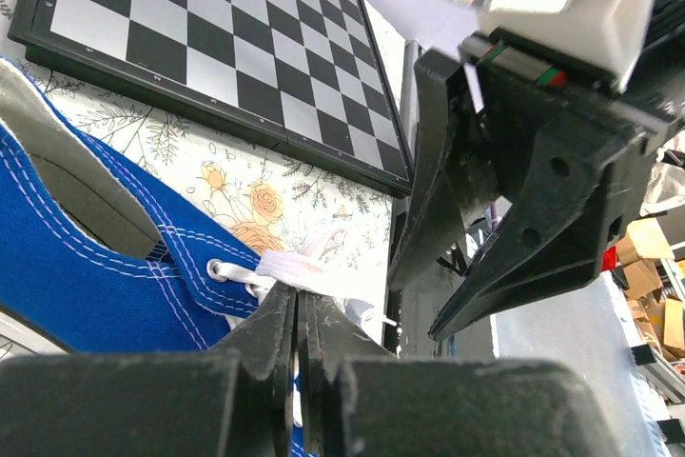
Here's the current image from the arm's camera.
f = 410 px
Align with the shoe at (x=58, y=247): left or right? To bring the tool in line with the shoe at (x=58, y=247), nudge it left.
